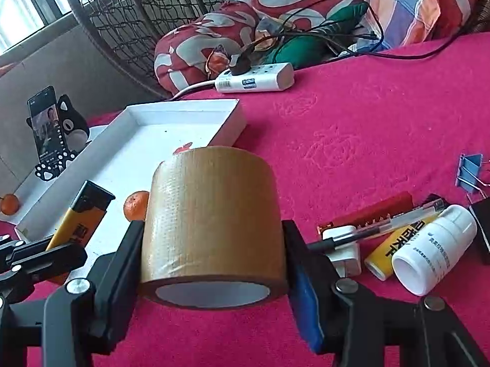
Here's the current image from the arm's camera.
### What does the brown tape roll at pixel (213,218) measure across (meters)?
0.05 m

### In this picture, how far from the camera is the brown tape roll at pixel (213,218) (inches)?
4 in

